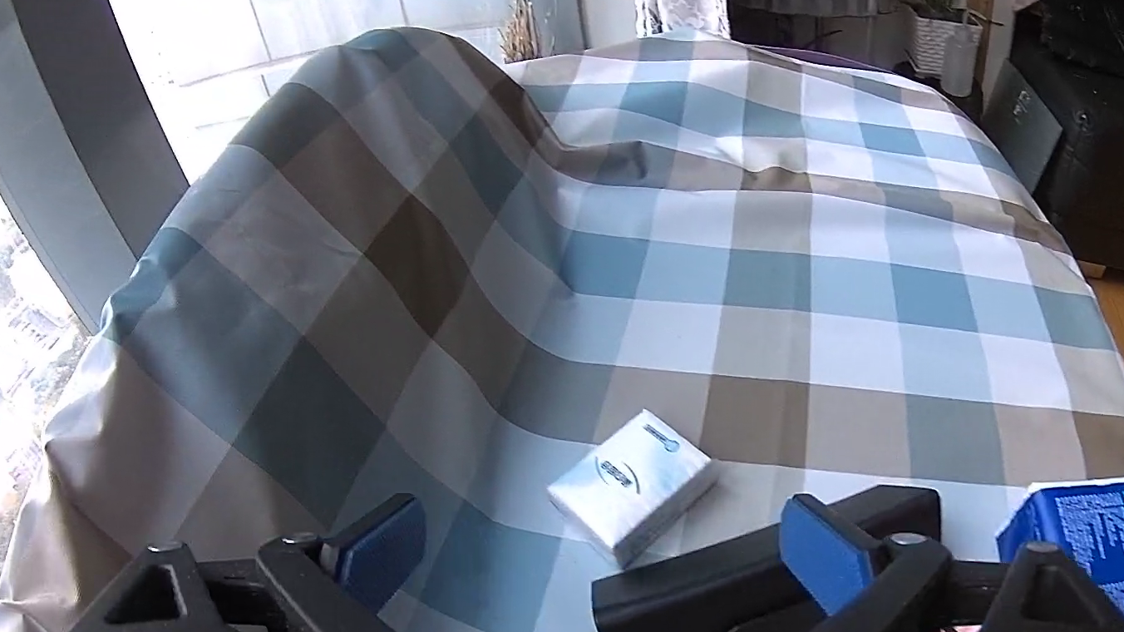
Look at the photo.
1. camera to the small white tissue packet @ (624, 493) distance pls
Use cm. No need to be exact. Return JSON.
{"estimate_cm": 31}
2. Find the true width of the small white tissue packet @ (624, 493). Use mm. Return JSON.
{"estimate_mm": 71}
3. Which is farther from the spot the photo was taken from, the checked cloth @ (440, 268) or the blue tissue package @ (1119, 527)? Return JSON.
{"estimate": "checked cloth"}
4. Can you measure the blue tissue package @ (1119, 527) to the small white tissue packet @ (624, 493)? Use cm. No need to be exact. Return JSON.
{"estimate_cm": 26}
